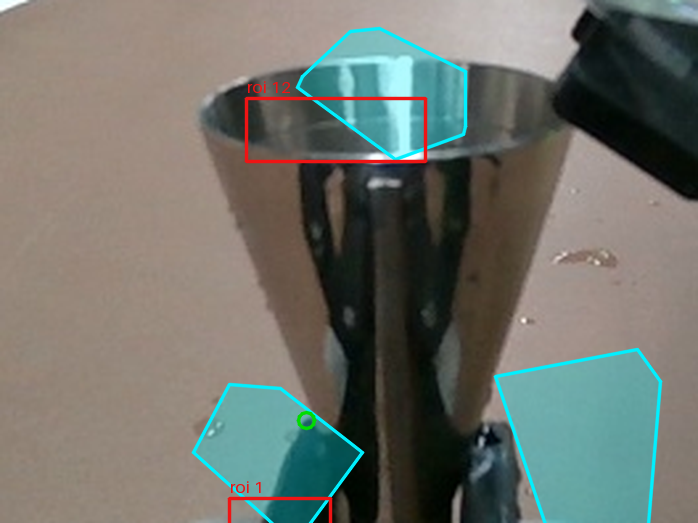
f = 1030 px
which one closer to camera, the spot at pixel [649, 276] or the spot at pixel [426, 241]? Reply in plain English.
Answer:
Out of the spot at pixel [649, 276] and the spot at pixel [426, 241], closest to the camera is the spot at pixel [426, 241].
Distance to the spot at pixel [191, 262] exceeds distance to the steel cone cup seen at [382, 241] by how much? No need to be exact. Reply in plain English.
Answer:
Behind the steel cone cup seen at [382, 241], at a greater camera distance, sits the spot at pixel [191, 262], by 38 cm.
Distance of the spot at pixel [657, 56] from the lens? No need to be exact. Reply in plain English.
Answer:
Measured from the camera, the spot at pixel [657, 56] is 13 cm away.
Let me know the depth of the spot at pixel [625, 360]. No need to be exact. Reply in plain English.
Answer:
In this image, the depth of the spot at pixel [625, 360] is roughly 44 cm.
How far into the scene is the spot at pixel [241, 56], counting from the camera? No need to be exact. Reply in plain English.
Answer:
The depth of the spot at pixel [241, 56] is 76 cm.
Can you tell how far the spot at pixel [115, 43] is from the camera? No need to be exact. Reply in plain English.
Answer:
The distance from the camera to the spot at pixel [115, 43] comes out to 77 cm.
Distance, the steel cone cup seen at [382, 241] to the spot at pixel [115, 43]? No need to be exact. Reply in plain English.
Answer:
The 3D distance between the steel cone cup seen at [382, 241] and the spot at pixel [115, 43] comes to 70 cm.
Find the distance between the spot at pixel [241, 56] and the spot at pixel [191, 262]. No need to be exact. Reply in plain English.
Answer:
The actual distance between the spot at pixel [241, 56] and the spot at pixel [191, 262] is close to 31 cm.
